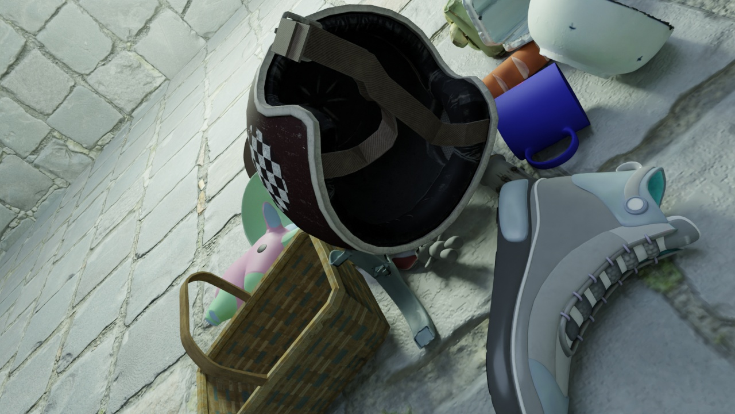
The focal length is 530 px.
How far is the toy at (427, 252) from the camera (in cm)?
62.9
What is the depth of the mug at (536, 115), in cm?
59.6
